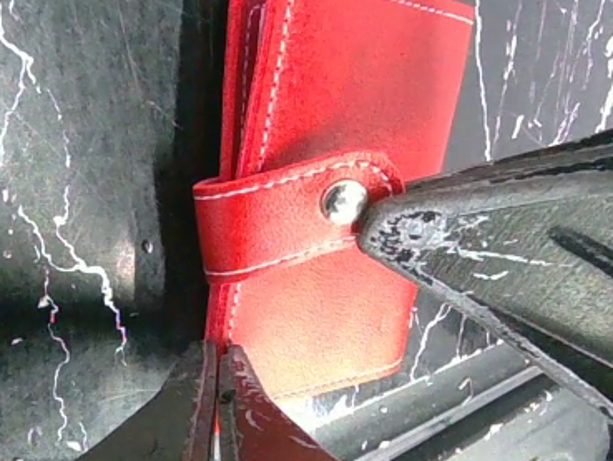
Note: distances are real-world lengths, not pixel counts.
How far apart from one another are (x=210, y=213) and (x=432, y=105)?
2.74 inches

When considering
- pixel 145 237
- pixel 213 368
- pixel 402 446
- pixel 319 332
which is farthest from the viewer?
pixel 402 446

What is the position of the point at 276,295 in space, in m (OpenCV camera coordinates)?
(-0.007, 0.015, 0.148)

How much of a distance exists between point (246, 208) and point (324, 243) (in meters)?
0.02

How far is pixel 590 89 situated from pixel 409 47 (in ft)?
0.50

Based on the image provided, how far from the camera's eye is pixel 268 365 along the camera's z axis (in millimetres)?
154

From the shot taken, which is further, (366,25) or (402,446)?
(402,446)

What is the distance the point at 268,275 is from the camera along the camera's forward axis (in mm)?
145

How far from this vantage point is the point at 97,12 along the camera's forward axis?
0.400ft

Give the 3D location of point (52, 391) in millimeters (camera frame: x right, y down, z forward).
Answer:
(-55, 35, 133)

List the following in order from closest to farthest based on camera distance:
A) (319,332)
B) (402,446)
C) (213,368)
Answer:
(213,368)
(319,332)
(402,446)

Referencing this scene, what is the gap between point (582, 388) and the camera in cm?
13.1

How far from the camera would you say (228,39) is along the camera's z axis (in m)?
0.14

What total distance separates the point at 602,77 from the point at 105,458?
0.27m

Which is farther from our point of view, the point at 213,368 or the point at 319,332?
the point at 319,332

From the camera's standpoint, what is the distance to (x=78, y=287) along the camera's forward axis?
132 millimetres

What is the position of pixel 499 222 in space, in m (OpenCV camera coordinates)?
(0.035, -0.001, 0.126)

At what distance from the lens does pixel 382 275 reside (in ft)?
0.57

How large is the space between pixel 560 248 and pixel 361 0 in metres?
0.06

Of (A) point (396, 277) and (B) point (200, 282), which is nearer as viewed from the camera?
(B) point (200, 282)

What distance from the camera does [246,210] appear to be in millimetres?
130

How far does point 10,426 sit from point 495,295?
0.10 m

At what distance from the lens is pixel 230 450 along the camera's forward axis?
0.270ft
